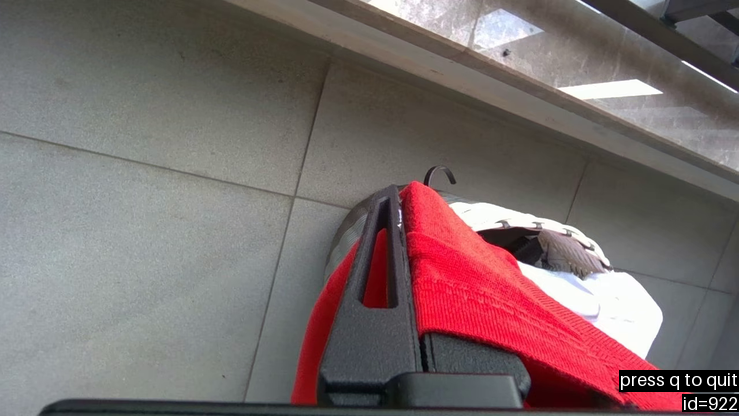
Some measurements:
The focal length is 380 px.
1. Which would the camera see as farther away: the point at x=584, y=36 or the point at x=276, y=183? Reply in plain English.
The point at x=276, y=183 lies farther out.
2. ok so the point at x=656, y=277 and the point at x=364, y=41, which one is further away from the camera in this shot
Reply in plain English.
Probably the point at x=656, y=277.
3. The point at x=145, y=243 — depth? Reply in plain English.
I'd estimate 59.2 cm.
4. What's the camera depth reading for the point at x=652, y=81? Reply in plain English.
The camera is 48.0 cm from the point at x=652, y=81.
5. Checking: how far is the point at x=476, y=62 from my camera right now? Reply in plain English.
41.4 cm.
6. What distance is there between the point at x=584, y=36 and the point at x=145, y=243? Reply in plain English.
Best guess: 67.7 cm.
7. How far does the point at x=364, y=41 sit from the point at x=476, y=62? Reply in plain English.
Just about 17.7 cm.
